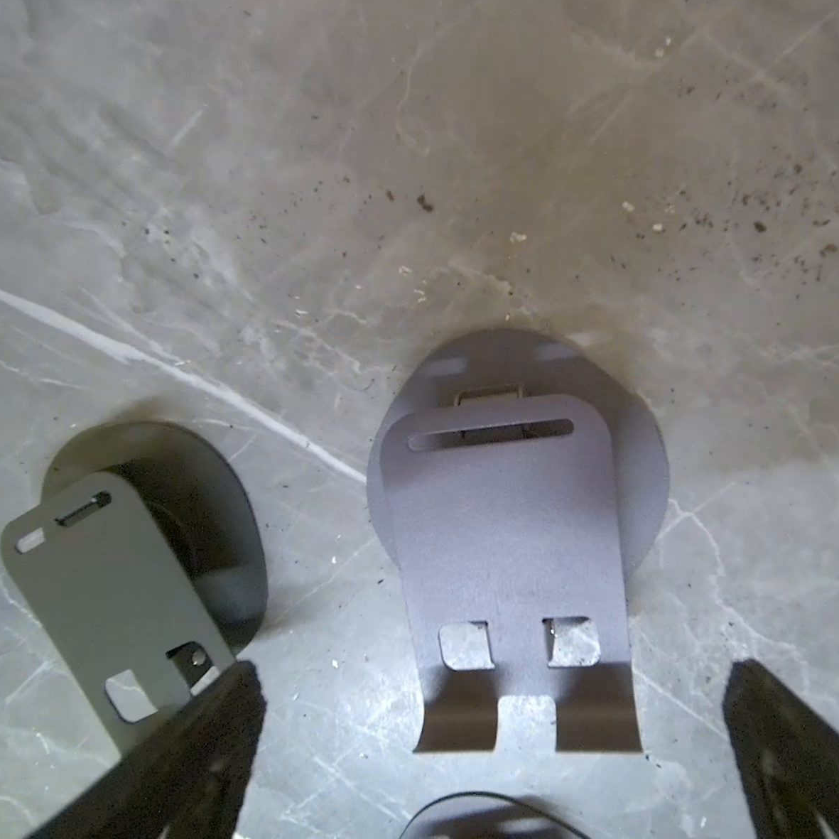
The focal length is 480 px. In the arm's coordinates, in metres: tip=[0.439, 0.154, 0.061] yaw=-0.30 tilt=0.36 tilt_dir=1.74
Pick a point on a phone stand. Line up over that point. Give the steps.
Phone stand: pixel (507, 538)
Where the gripper would land: (508, 604)
Gap right in the picture: about -0.001 m
Gap up in the picture: about 0.016 m
Picture right, in the arm's axes = (cos(yaw), sin(yaw)) = (cos(-0.30), sin(-0.30)) = (0.955, -0.296)
Picture up, in the arm's axes = (-sin(yaw), cos(yaw)) = (0.296, 0.955)
Move = gap right * picture right + gap up * picture up = -0.001 * (0.955, -0.296) + 0.016 * (0.296, 0.955) = (0.004, 0.016) m
Target = tip + move = (0.439, 0.154) + (0.004, 0.016) = (0.443, 0.170) m
Length of the move = sqrt(0.004^2 + 0.016^2) = 0.016 m
Lined up before moving (within 0.02 m)? 0.016 < 0.02, so yes
